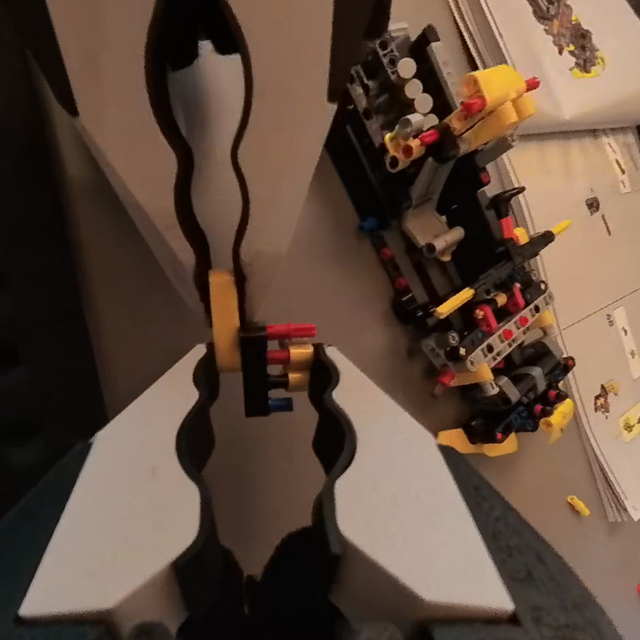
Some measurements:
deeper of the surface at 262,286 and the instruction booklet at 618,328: The instruction booklet at 618,328
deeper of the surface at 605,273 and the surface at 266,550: The surface at 605,273
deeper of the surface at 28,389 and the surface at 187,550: The surface at 28,389
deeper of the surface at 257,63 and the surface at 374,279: The surface at 374,279
